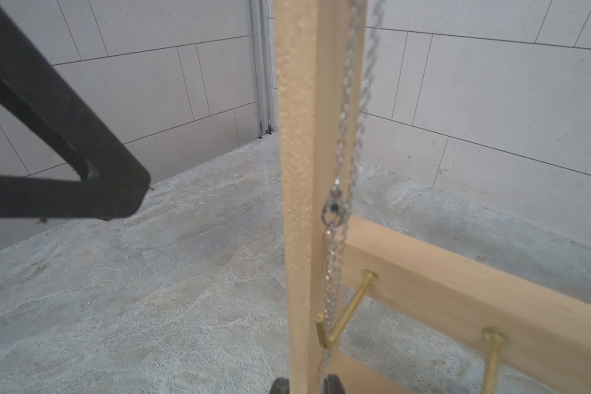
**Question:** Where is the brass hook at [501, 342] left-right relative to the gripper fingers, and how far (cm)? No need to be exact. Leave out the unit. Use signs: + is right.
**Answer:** 6

